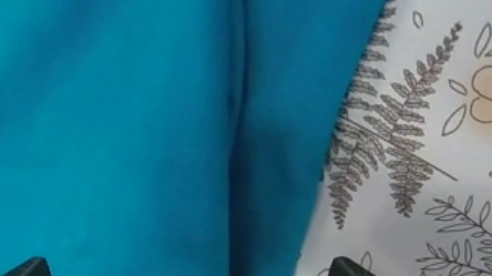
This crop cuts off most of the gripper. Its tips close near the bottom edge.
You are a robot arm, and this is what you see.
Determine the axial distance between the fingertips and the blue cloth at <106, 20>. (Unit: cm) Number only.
6.8

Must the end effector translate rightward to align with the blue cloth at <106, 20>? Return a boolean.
False

